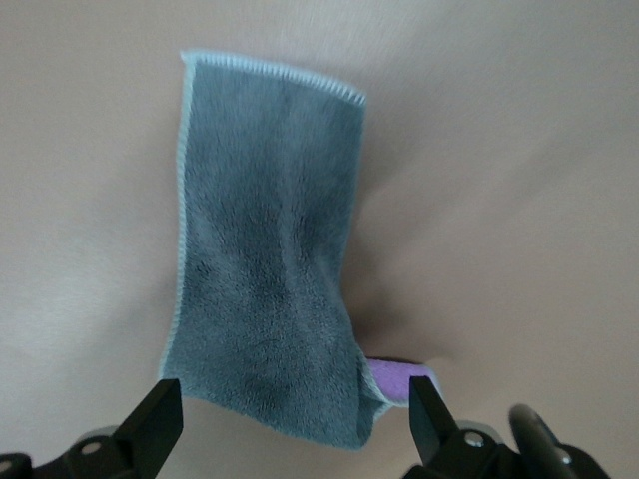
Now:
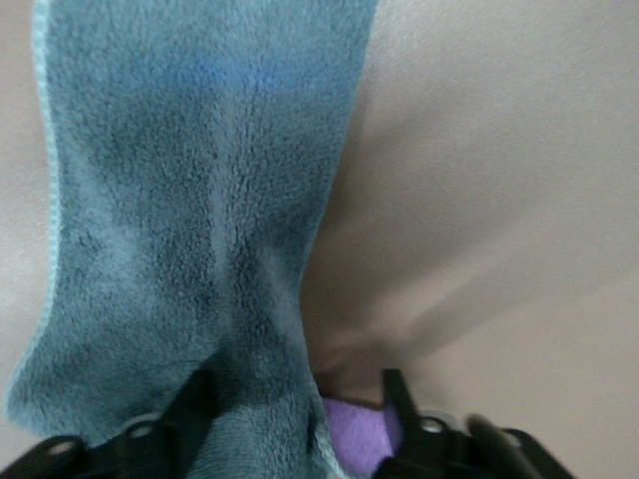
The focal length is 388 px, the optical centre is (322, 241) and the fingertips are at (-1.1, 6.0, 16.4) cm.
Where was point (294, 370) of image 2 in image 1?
[344, 330]
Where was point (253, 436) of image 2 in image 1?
[322, 379]
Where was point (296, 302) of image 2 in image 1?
[338, 290]
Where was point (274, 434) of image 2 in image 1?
[336, 374]
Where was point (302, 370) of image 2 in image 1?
[350, 331]
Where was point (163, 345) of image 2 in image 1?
[254, 331]
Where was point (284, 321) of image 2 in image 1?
[334, 300]
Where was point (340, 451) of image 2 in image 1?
[381, 387]
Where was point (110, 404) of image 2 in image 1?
[225, 372]
